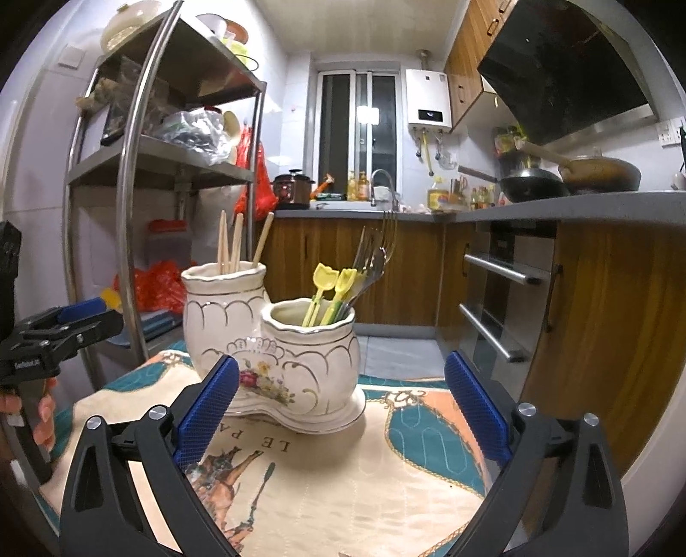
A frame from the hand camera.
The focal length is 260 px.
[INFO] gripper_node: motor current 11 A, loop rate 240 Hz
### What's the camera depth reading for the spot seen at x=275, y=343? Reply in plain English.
Seen from the camera, the spot seen at x=275, y=343 lies at a depth of 203 millimetres.

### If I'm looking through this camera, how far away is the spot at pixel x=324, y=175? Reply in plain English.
The spot at pixel x=324, y=175 lies at roughly 2182 millimetres from the camera.

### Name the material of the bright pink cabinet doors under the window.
They're brown and wood-grained, not bright pink.

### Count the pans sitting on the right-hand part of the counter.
There are two pans there.

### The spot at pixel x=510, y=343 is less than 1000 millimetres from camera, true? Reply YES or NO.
YES.

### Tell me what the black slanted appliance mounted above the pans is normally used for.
It is a range hood, used to draw away smoke and steam while cooking.

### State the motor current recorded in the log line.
The motor current recorded is 11 A.

